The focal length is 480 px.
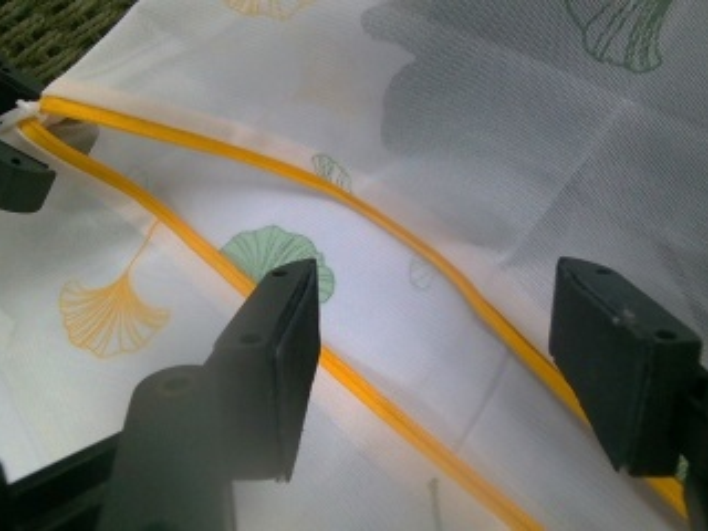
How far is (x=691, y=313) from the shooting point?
0.12m

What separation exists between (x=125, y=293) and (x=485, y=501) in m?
0.15

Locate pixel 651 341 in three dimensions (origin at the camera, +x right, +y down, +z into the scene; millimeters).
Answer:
(42, 11, 64)

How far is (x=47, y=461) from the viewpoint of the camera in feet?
0.57

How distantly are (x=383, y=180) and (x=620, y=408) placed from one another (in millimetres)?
130

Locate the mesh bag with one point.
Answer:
(616, 144)

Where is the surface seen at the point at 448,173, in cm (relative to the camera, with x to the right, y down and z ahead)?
(3.4, -3.3, 17.2)

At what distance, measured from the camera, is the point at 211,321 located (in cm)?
18.0

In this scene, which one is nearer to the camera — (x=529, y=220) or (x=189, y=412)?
(x=189, y=412)

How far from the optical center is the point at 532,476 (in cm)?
12.2

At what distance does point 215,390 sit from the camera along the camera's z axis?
0.07 m

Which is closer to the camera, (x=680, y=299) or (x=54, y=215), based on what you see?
(x=680, y=299)

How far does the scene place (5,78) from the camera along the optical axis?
0.19 m

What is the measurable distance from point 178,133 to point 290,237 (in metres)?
0.07

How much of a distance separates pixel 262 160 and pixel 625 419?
0.551 feet

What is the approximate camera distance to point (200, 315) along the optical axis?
0.600 ft

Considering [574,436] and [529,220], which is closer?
[574,436]

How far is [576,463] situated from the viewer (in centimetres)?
12.0
